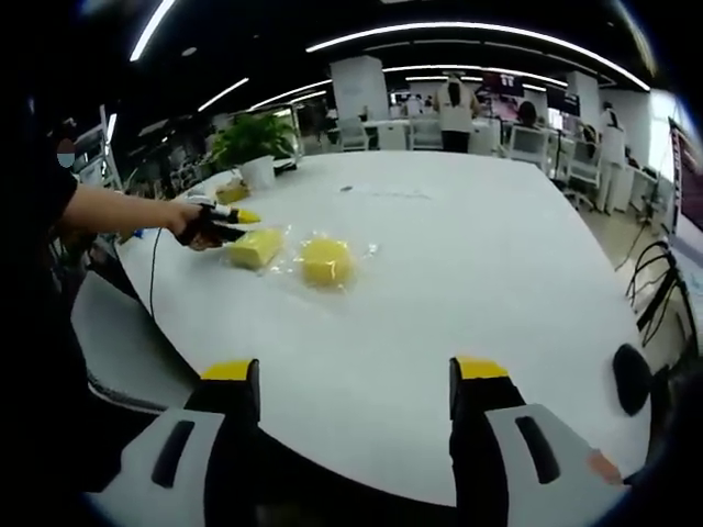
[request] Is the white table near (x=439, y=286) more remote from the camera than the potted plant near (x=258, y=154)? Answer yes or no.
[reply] No
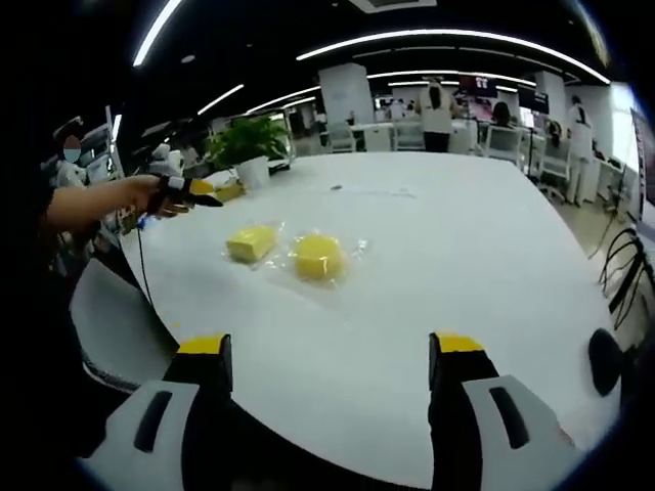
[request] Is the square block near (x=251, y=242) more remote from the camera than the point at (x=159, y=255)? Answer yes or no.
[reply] No
